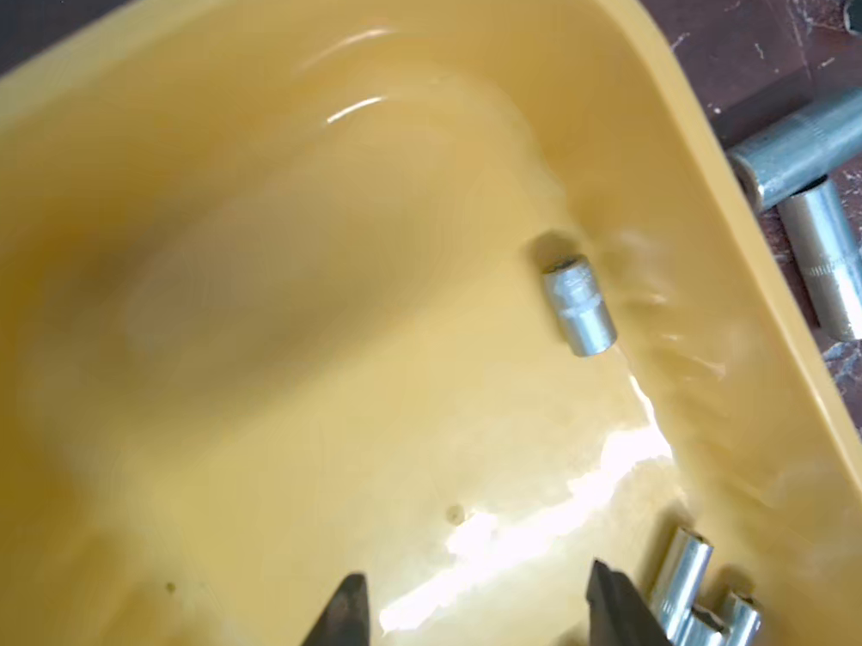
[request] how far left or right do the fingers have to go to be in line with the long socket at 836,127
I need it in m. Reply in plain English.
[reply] Just about 0.103 m right.
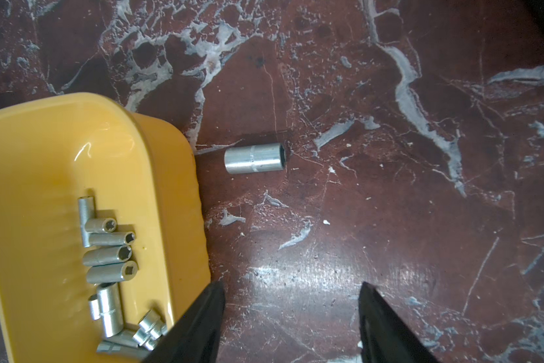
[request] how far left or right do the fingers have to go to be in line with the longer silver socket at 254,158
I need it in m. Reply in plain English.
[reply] Just about 0.027 m left.
